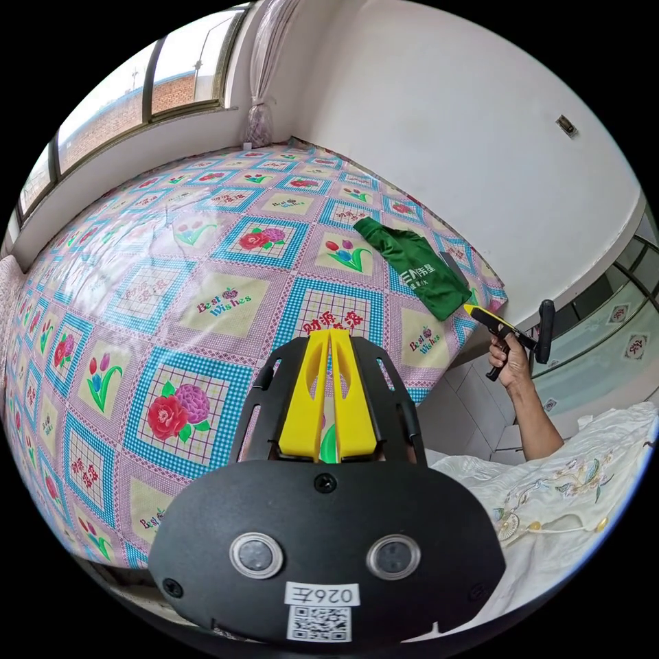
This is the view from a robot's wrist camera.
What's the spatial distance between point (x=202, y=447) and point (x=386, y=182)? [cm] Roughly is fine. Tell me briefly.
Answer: Just about 153 centimetres.
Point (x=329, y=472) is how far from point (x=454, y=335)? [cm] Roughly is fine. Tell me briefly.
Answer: About 67 centimetres.
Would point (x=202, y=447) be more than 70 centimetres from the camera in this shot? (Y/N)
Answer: N
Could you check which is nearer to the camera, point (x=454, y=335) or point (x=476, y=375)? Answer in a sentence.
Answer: Pretty sure it's point (x=454, y=335).
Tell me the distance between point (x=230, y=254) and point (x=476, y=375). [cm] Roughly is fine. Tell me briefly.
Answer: Estimated: 210 centimetres.
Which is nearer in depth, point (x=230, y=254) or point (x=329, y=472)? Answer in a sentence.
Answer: Point (x=329, y=472) is closer to the camera.
